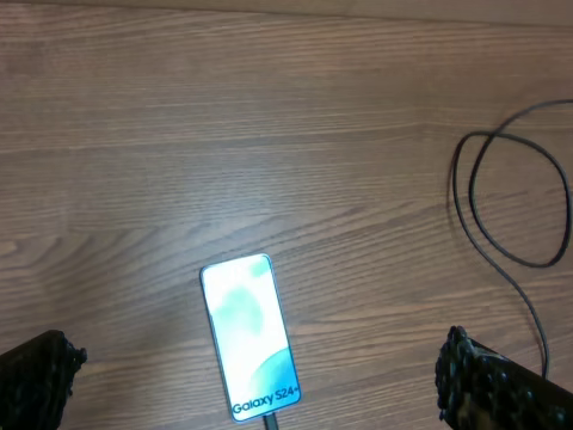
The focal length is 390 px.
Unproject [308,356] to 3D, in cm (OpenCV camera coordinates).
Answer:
(2.3, 15.3, 42.2)

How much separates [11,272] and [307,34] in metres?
0.428

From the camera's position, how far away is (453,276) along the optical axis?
498 mm

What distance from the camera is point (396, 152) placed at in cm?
50.5

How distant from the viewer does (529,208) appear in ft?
1.827

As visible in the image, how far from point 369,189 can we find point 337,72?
155 mm

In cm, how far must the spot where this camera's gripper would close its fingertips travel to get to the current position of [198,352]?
32.1

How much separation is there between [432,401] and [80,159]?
47.5 centimetres

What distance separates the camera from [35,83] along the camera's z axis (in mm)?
381

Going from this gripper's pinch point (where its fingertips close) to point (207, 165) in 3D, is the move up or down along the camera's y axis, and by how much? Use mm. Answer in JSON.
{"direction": "up", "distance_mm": 88}

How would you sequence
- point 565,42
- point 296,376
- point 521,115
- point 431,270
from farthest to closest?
point 565,42 → point 521,115 → point 431,270 → point 296,376

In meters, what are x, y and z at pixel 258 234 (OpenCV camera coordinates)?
(-0.032, 0.022, 0.428)

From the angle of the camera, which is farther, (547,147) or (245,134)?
(547,147)

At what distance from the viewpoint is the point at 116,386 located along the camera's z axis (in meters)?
0.358

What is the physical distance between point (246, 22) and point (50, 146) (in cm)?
26.9

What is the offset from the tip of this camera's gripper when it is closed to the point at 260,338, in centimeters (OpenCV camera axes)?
(-2.0, 9.4, 30.6)

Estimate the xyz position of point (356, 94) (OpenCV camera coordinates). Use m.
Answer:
(0.088, -0.153, 0.501)

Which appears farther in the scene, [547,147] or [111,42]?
[547,147]

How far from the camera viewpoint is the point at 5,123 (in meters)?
0.366

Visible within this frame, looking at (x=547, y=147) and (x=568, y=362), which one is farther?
(x=547, y=147)

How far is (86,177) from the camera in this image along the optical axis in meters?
0.382

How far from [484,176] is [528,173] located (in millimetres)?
78

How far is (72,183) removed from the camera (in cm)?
37.6

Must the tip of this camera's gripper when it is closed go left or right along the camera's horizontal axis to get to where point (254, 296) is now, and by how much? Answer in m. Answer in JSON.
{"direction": "left", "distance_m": 0.026}

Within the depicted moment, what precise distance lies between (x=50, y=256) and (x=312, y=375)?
11.59 inches

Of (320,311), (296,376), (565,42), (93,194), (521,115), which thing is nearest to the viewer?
(93,194)

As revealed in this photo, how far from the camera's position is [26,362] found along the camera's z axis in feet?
0.246
